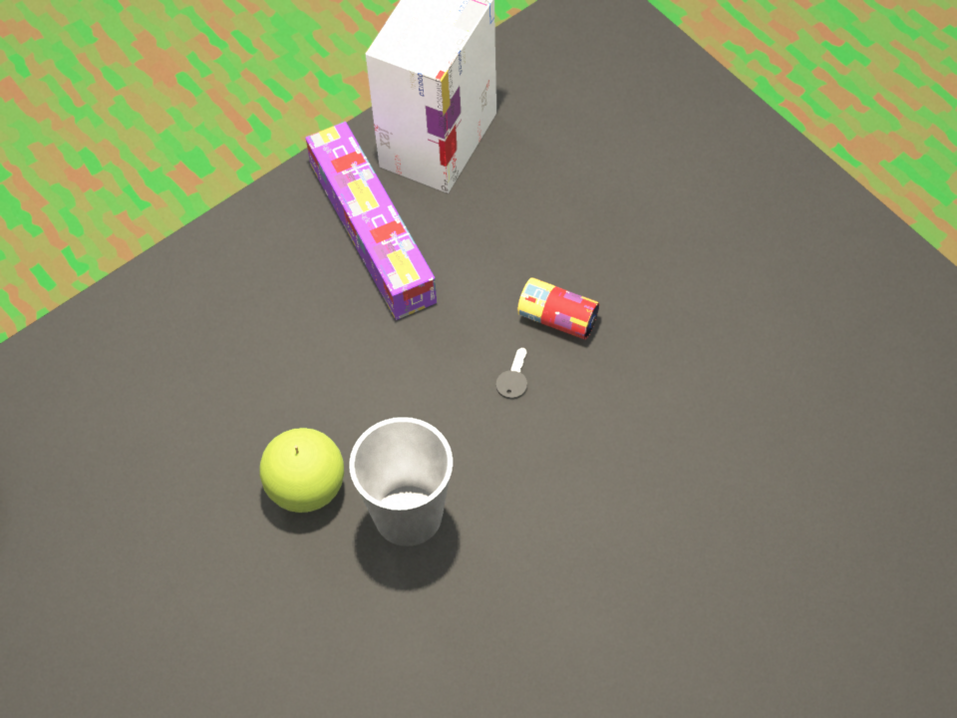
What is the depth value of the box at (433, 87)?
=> In camera coordinates, the box at (433, 87) has a depth of 1.37 m.
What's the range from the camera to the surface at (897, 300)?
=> The estimated depth of the surface at (897, 300) from the camera is 1.42 m.
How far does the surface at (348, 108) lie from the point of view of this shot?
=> The depth of the surface at (348, 108) is 2.52 m.
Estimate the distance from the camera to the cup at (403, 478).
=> In this image, the depth of the cup at (403, 478) is roughly 1.33 m.
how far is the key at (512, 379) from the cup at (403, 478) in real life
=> The actual distance between the cup at (403, 478) and the key at (512, 379) is close to 0.13 m.
